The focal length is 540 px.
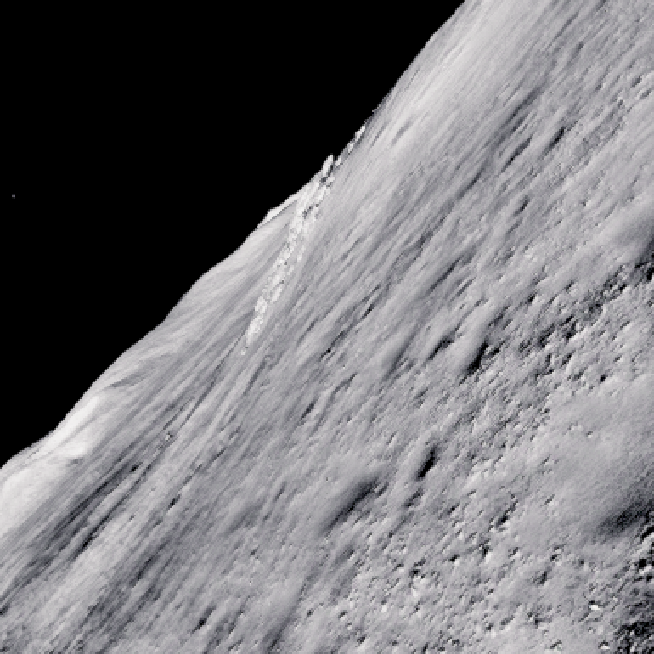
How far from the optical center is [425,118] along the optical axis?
1726 centimetres

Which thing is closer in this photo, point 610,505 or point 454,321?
point 610,505

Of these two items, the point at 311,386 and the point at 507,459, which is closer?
the point at 507,459

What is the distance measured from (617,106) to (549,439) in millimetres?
5062

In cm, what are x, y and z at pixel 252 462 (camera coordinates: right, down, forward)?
(-171, 306, 1200)

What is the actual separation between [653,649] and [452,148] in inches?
477

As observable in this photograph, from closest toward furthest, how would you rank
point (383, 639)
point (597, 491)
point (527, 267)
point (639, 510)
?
point (639, 510)
point (597, 491)
point (383, 639)
point (527, 267)

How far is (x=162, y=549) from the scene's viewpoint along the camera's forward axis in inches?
577

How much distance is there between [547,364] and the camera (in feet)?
16.9

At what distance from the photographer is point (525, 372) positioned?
211 inches

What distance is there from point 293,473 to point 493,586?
5.57 metres

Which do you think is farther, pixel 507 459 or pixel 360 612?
pixel 360 612

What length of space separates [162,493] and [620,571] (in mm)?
20552

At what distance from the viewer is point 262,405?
14.8 m

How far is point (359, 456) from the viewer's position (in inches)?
290

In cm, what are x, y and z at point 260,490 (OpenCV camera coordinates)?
(-130, 314, 1024)

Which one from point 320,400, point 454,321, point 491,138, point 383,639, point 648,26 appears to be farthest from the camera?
point 491,138

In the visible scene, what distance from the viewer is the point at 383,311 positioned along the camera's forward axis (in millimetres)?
10475

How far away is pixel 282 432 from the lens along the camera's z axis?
1137 centimetres

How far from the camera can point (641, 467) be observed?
3642mm

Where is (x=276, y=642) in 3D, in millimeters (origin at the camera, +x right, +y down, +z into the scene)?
(-604, 3652, 6113)

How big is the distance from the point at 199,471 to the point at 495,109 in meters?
13.1

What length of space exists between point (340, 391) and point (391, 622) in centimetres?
526
